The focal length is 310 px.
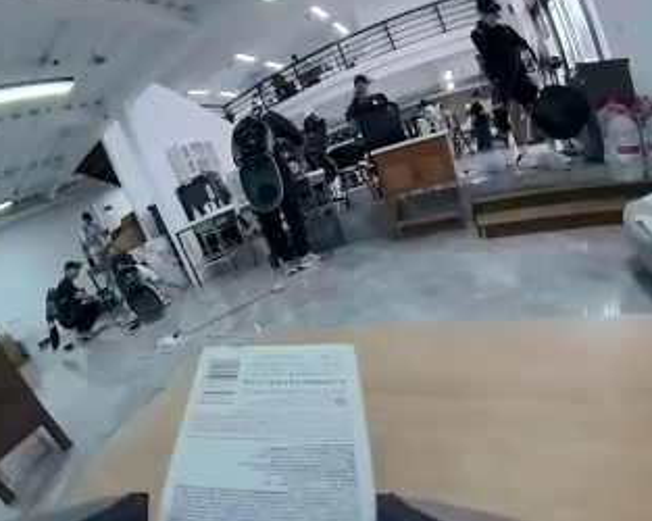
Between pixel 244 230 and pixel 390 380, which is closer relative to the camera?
pixel 390 380

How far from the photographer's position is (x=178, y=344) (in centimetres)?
199.8

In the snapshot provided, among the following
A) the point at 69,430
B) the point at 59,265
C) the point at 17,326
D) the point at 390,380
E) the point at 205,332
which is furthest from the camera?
the point at 59,265

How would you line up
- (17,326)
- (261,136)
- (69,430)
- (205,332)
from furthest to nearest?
(17,326) > (261,136) > (205,332) > (69,430)

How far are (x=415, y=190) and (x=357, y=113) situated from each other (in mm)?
1664

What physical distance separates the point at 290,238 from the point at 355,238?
75.4 centimetres

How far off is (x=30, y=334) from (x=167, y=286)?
305.2 cm

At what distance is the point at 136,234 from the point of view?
4.387 m

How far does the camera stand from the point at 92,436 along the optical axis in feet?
3.584

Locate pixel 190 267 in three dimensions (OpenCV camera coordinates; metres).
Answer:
(-1.738, 0.044, 3.832)

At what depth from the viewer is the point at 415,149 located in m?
2.478

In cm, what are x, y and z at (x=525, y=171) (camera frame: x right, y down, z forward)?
(176.0, -83.0, 270.1)

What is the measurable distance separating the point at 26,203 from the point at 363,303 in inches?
246.23

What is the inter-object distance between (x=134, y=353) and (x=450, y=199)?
2956 mm

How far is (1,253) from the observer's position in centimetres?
374.2

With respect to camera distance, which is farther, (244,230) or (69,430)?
(244,230)

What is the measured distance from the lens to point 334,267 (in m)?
2.618

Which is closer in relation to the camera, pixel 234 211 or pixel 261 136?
pixel 261 136

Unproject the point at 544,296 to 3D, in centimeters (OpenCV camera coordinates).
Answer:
(95.2, 11.3, 128.2)

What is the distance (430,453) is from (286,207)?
2.609 m

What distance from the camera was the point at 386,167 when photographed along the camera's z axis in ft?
8.450

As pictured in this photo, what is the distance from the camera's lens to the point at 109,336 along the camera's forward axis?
3001 mm

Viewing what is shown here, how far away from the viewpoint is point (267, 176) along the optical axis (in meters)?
2.508
